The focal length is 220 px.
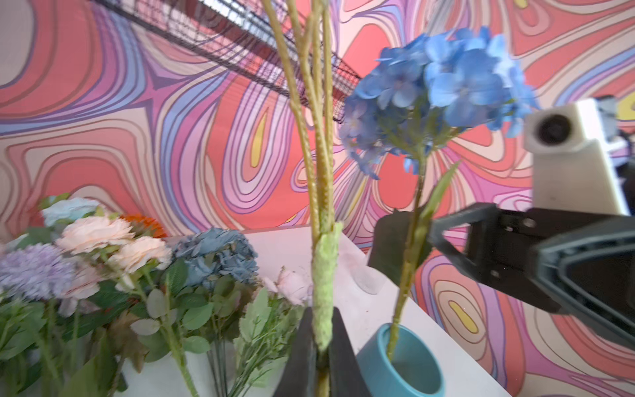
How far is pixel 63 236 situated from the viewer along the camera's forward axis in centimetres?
27.2

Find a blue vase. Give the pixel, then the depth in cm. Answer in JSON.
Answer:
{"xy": [402, 361], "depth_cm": 24.9}

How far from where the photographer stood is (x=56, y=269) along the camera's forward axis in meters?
0.258

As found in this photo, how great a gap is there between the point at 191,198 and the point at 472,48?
0.558m

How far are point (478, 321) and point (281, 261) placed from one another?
58.2cm

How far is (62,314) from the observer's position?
0.286 m

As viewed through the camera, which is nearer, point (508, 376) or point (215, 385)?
point (215, 385)

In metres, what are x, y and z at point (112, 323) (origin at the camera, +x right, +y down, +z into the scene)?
(-0.269, 0.155, 0.288)

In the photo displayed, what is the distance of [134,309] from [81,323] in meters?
0.059

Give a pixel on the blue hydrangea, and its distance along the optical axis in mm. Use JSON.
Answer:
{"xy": [447, 78], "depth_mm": 194}

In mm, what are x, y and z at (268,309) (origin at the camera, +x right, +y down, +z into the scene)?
(-76, 159, 330)

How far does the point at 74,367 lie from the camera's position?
0.836 ft

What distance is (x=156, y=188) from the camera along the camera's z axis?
1.521 ft

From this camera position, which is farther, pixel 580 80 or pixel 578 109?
pixel 580 80

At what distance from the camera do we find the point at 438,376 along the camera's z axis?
0.701ft

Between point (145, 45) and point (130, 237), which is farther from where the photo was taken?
point (145, 45)

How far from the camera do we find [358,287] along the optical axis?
64.0cm

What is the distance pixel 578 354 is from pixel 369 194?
2.112 feet

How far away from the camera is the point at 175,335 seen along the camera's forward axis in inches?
11.57
